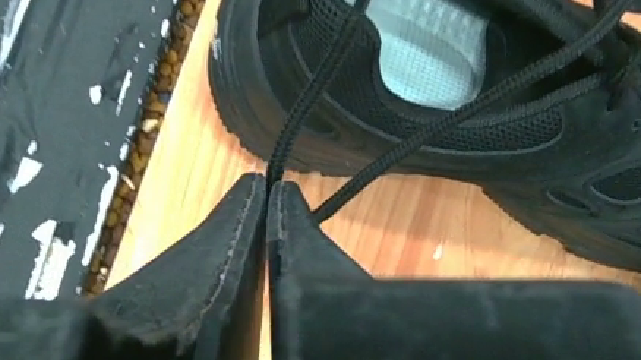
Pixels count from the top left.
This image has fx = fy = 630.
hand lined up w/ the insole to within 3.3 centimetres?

no

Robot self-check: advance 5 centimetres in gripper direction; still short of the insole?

yes

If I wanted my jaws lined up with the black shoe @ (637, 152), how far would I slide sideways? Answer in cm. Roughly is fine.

12 centimetres right

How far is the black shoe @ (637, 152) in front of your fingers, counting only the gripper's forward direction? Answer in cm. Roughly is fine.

4 centimetres

